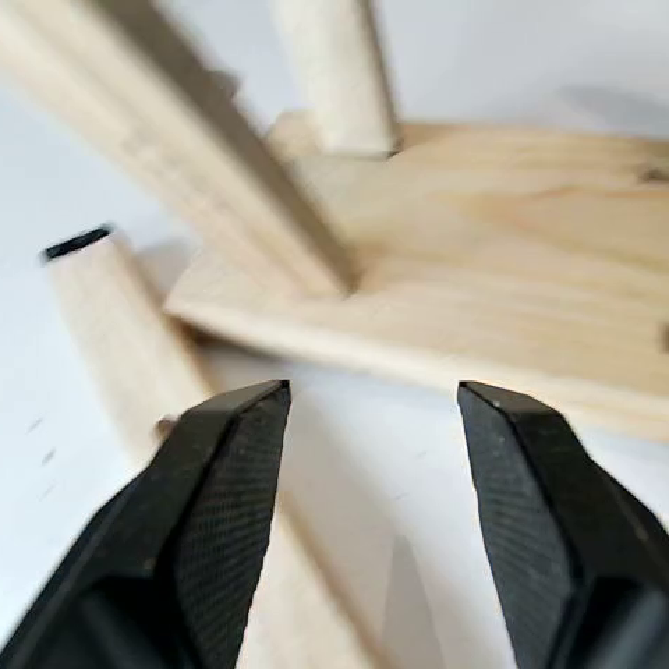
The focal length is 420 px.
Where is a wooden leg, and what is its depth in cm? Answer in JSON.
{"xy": [329, 34], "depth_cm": 16.2}
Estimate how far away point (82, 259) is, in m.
0.188
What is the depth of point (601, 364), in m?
0.128
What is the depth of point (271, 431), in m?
0.090
